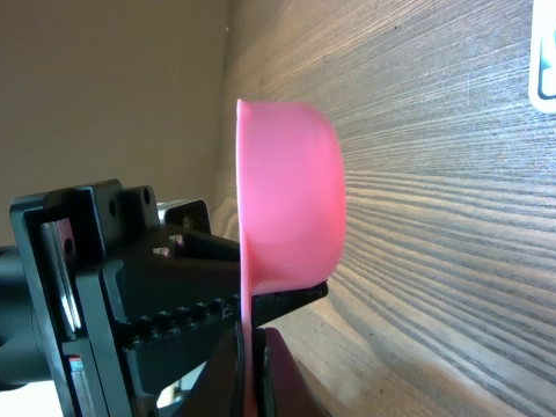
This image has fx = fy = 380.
* **the surface at column 83, row 305 camera depth:** 4.7 in
* **the surface at column 272, row 353 z-depth:** 3.0 in
* **estimated 3D distance, the surface at column 24, row 181 to the surface at column 304, row 45:** 23.4 in
* **the surface at column 66, row 38 camera depth:** 27.3 in
* **camera depth of the surface at column 277, row 286:** 4.9 in
